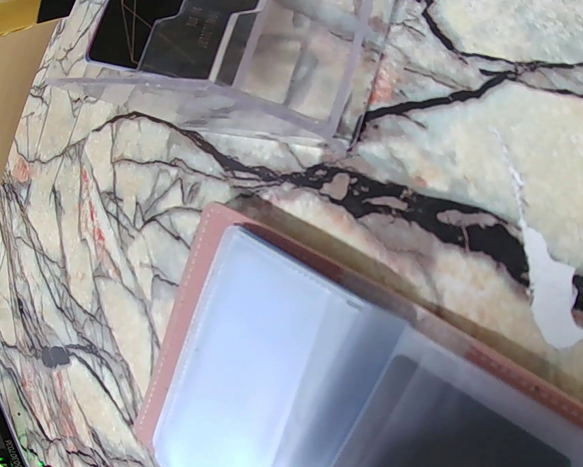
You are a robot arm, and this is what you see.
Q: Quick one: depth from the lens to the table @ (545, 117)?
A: 102 mm.
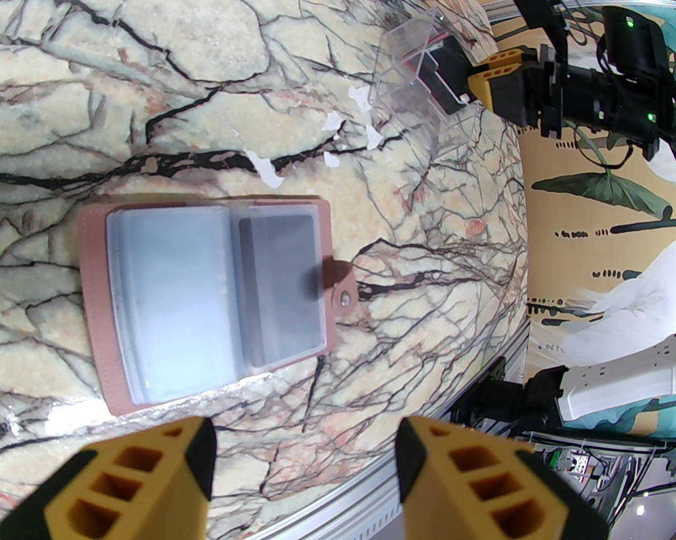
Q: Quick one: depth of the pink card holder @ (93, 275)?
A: 139 mm.
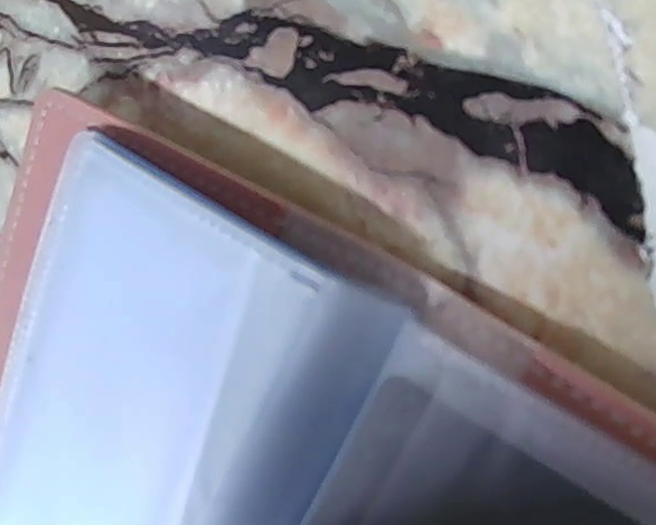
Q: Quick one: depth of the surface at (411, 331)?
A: 96 mm.
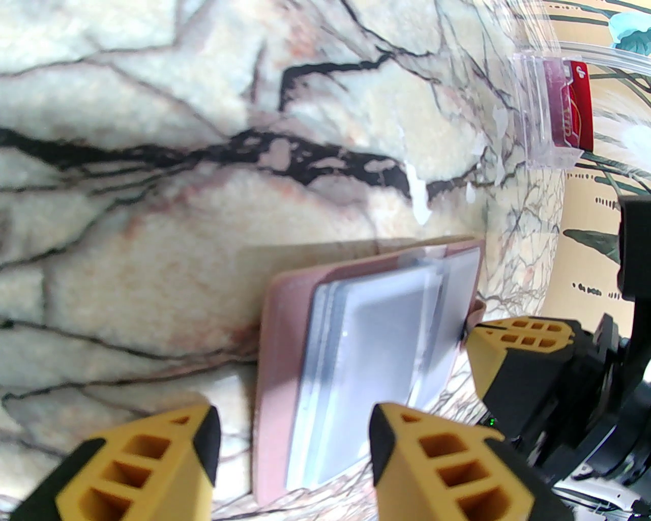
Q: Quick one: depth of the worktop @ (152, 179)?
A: 67 mm.
